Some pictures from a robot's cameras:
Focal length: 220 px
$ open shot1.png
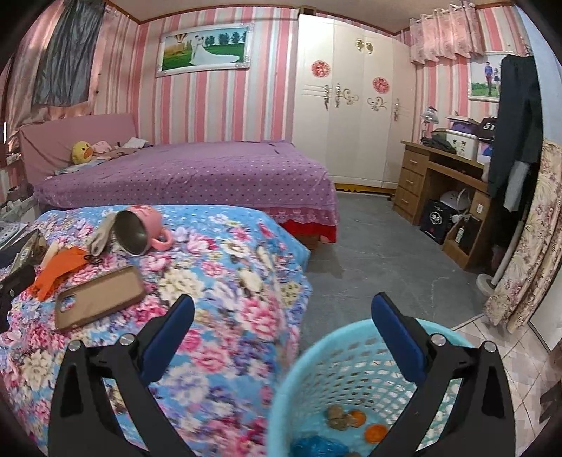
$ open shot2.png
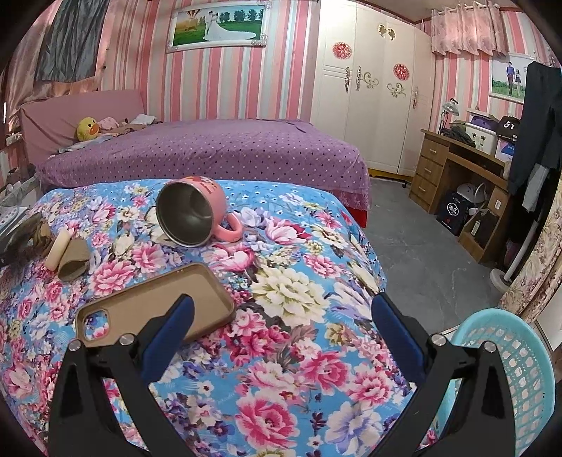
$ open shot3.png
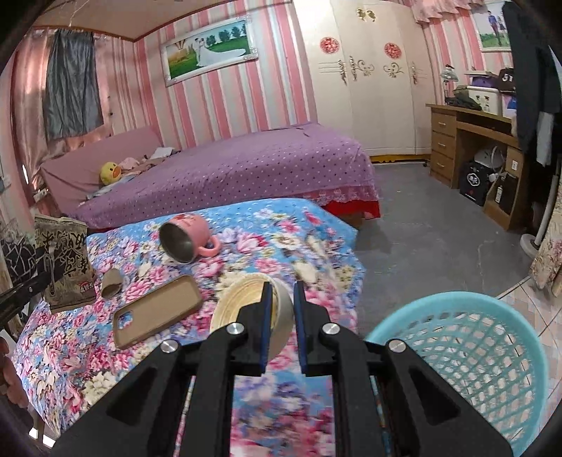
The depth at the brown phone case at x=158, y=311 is twenty-five centimetres.
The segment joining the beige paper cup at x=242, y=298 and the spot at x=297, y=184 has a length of eighty-nine centimetres.
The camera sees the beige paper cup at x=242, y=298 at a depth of fourteen centimetres.
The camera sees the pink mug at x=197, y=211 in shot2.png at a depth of twenty-six centimetres.
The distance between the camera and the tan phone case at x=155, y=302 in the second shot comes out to sixteen centimetres.
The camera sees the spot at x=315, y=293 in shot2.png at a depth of nineteen centimetres.
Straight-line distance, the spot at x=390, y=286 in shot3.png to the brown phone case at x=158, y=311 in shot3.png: eighty-five centimetres.
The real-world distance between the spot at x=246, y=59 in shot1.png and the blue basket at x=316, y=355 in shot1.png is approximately three hundred ten centimetres.
